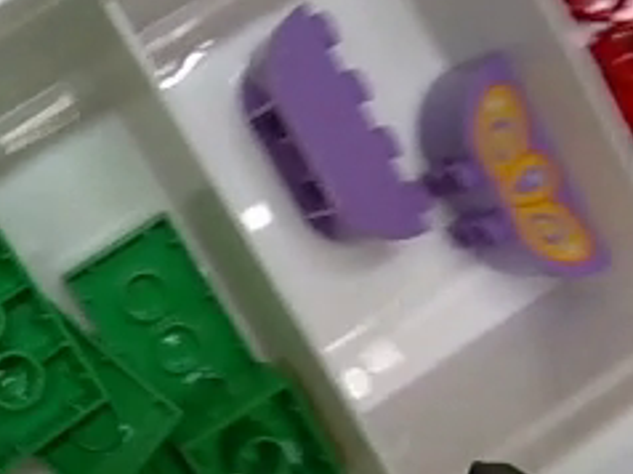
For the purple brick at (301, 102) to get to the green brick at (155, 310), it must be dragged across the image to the left.
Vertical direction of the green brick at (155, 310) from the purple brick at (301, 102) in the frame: down
